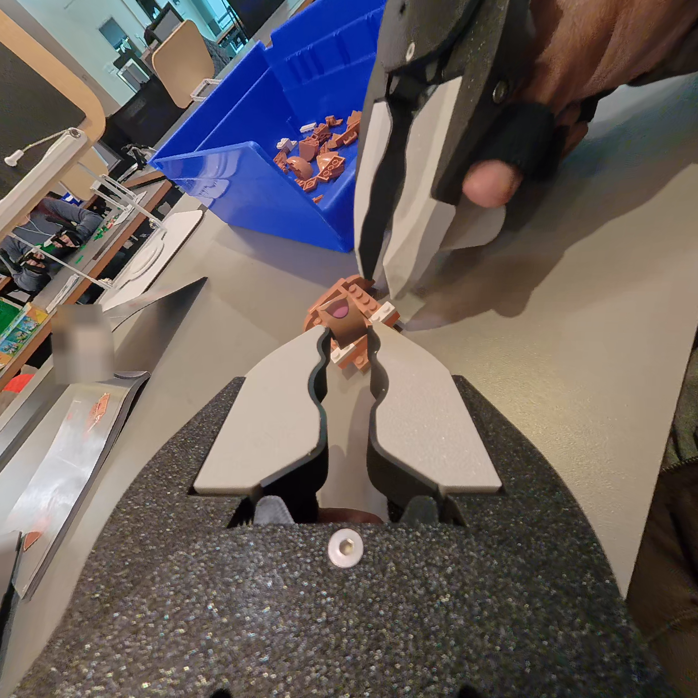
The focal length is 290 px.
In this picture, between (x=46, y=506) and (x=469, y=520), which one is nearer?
(x=469, y=520)

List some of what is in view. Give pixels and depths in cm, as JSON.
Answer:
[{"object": "open instruction booklet", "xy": [56, 472], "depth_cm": 30.1}]

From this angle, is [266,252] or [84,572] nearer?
[84,572]

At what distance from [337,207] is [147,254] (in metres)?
0.45

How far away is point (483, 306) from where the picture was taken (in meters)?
0.16

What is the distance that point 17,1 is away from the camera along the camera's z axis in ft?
13.37

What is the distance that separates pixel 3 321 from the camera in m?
1.51

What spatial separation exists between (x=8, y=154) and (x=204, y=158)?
1.364ft

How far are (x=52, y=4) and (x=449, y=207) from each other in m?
7.76

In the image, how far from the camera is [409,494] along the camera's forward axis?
0.225 ft

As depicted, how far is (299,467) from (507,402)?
0.349ft

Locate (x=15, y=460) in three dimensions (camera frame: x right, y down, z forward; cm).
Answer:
(-43.5, 14.6, 38.2)

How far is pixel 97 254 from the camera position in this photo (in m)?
1.45

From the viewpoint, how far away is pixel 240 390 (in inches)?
3.50

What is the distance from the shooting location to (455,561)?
4.8 cm

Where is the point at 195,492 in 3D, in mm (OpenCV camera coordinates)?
(-33, 31, 63)

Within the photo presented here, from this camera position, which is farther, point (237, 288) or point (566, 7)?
point (237, 288)

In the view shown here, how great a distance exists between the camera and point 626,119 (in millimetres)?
173
